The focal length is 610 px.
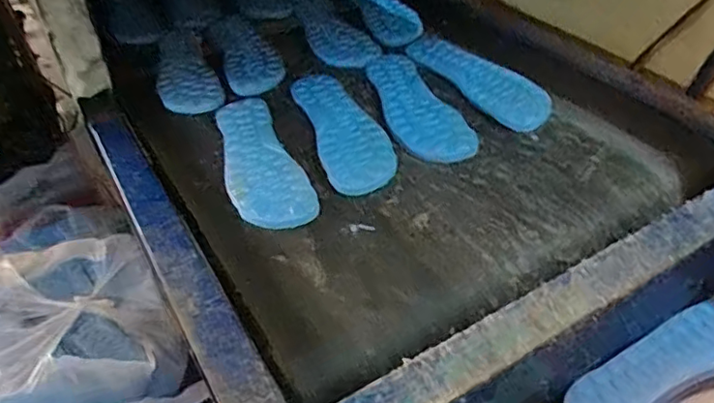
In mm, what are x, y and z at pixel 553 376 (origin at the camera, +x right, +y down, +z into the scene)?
(161, 143, 500)

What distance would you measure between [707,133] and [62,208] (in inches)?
50.01

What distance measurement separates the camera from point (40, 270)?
3.121 ft

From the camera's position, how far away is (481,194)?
604 mm

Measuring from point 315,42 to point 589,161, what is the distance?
43.9 cm

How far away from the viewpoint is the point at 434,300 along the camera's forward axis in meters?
0.518

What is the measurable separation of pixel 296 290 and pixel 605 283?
10.02 inches

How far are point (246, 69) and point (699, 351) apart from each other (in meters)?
0.607

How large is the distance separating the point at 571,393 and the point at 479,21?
589mm

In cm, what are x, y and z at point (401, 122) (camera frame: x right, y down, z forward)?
(5.2, -9.1, 70.6)

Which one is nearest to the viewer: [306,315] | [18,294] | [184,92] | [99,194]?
[306,315]

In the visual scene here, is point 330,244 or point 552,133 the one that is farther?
point 552,133

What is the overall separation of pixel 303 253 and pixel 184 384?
49.0cm

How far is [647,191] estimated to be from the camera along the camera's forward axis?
592mm

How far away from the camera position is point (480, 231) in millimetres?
559

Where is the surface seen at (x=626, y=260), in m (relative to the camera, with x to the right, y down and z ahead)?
(0.228, 0.050, 0.516)

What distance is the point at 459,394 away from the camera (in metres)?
0.431

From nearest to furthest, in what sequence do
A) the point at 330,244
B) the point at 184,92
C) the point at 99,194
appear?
the point at 330,244 → the point at 184,92 → the point at 99,194

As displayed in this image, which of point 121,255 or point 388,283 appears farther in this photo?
point 121,255

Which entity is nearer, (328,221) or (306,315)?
(306,315)

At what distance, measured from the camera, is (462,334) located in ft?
1.541

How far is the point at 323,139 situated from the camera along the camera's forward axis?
692 mm

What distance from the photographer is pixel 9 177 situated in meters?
1.335
